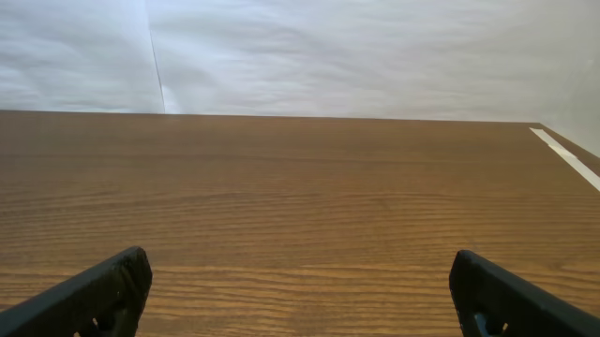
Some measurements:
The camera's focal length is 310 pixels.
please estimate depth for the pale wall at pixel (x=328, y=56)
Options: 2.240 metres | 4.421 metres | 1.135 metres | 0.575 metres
0.575 metres
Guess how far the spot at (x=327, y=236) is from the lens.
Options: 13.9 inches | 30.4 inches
13.9 inches
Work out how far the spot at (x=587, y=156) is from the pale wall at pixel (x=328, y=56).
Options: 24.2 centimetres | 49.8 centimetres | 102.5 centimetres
49.8 centimetres
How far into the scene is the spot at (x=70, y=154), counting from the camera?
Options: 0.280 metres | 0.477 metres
0.477 metres
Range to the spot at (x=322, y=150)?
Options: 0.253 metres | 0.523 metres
0.523 metres
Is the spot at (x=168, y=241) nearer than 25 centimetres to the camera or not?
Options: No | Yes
No
